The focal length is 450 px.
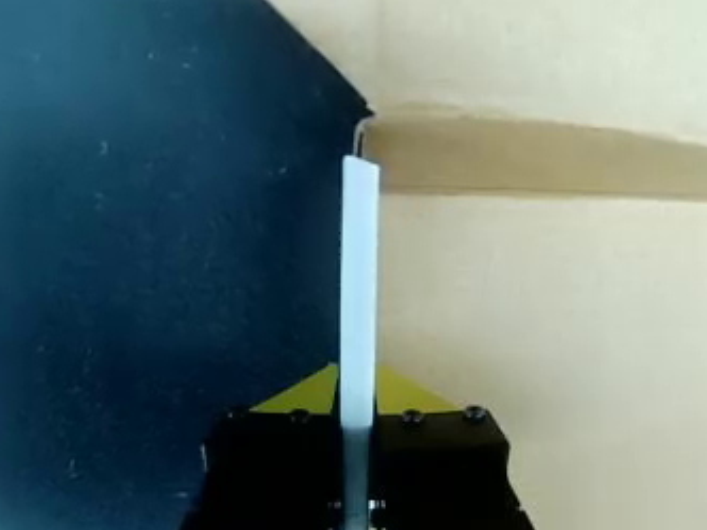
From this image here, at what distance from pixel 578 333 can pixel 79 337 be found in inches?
5.57

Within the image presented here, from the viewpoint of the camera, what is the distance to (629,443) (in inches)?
4.60

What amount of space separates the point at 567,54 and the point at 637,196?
1.77 inches

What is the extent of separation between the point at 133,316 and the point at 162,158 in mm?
44

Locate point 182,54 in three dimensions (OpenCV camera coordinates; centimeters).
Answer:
(-4.9, -5.8, 11.0)

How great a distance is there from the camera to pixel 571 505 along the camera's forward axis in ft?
0.386

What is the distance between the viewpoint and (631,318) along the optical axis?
11.3 cm

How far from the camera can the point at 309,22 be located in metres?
0.107

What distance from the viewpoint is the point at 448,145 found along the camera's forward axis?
10.5cm

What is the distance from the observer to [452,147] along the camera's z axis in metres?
0.105

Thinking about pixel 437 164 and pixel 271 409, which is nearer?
pixel 271 409

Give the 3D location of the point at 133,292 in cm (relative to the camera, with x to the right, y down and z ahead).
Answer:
(-6.0, 0.9, 11.2)

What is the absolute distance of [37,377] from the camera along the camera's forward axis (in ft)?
0.373

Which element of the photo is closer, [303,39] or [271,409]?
[271,409]

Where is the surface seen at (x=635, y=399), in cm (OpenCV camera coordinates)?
(8.6, 4.4, 11.5)

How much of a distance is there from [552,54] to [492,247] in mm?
55

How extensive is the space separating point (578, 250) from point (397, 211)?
51 mm

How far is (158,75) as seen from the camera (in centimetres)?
11.0

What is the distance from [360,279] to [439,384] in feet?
0.156

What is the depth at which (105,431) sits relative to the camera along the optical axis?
0.374ft
